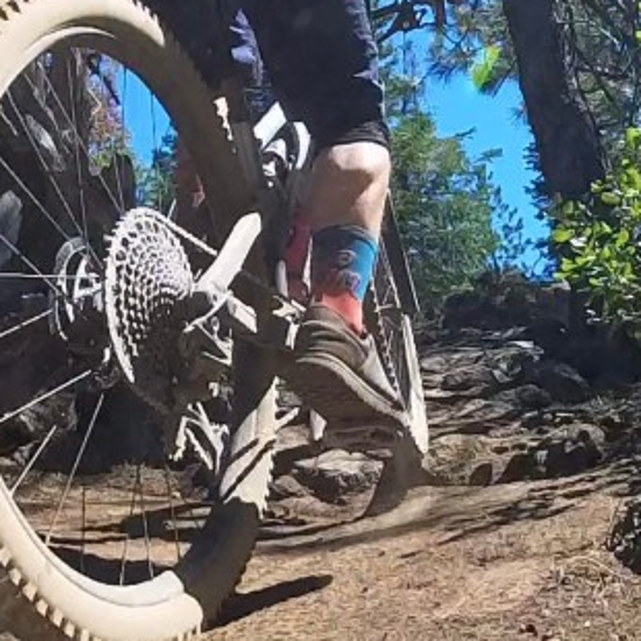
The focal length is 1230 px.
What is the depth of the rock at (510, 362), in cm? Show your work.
Opposite edges: (489, 374), (542, 350)
Real size ≈ 29.6 cm
Size in the image = √((542 - 489)² + (374 - 350)²) = 58 px
Depth = focal length · real size / size in the image = 1230 · 29.6 / 58 = 627.7 cm
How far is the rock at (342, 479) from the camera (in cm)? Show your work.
Opposite edges: (292, 467), (375, 484)
Real size ≈ 26.6 cm
Size in the image = √((375 - 292)² + (484 - 467)²) = 85 px
Depth = focal length · real size / size in the image = 1230 · 26.6 / 85 = 384.9 cm
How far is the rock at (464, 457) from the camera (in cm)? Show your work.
Opposite edges: (425, 463), (493, 463)
Real size ≈ 22.5 cm
Size in the image = 493 - 425 = 68 px
Depth = focal length · real size / size in the image = 1230 · 22.5 / 68 = 407.0 cm
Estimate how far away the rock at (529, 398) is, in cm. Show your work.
Opposite edges: (503, 401), (550, 394)
Real size ≈ 19.8 cm
Size in the image = √((550 - 503)² + (401 - 394)²) = 48 px
Depth = focal length · real size / size in the image = 1230 · 19.8 / 48 = 507.4 cm
